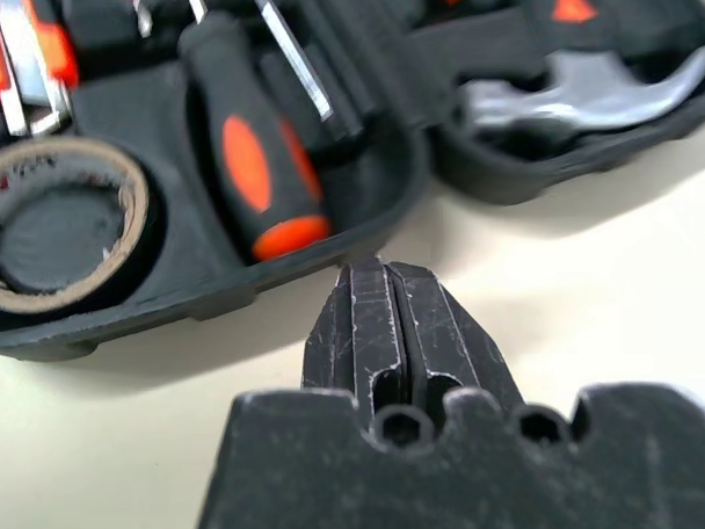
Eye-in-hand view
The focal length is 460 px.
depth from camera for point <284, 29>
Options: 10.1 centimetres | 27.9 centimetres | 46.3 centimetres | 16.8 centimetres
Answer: 16.8 centimetres
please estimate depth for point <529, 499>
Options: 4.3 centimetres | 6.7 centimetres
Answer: 4.3 centimetres
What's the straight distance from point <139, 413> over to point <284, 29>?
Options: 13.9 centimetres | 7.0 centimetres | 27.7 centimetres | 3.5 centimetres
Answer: 13.9 centimetres
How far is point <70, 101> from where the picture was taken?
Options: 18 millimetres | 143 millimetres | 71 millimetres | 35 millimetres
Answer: 143 millimetres
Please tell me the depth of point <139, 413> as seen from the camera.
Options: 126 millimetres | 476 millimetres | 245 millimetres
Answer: 126 millimetres
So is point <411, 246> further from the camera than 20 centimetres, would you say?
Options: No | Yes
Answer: No
